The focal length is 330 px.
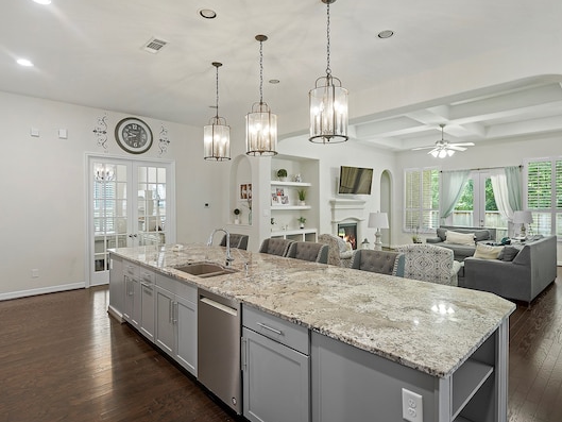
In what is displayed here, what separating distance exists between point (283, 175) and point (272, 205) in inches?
27.7

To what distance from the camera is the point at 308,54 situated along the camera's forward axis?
3.40 meters

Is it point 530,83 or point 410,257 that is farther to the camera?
point 410,257

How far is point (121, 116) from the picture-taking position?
5.56m

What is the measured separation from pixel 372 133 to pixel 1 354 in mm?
6950

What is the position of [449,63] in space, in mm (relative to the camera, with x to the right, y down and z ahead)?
(1846, -1614, 3573)

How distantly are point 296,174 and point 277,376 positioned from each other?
240 inches

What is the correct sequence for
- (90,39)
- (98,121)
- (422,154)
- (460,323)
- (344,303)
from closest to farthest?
(460,323)
(344,303)
(90,39)
(98,121)
(422,154)

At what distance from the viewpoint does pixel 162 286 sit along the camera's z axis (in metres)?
2.84

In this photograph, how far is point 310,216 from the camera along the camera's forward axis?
754cm

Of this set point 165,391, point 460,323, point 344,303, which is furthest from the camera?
point 165,391

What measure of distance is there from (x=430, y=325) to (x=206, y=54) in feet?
10.5

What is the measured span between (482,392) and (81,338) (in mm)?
3454

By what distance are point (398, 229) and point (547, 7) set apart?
745 centimetres

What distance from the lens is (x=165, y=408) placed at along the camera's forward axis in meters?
2.21

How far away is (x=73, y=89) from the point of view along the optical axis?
441 centimetres

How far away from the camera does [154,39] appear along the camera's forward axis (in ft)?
10.1

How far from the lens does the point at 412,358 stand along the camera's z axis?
1199 mm

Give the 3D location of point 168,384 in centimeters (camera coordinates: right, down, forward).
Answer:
(-85, 131, 250)

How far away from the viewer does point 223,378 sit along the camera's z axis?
7.03 ft

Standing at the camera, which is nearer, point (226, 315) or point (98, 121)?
point (226, 315)

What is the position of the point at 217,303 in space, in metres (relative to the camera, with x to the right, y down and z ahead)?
(-0.42, 0.61, 2.19)
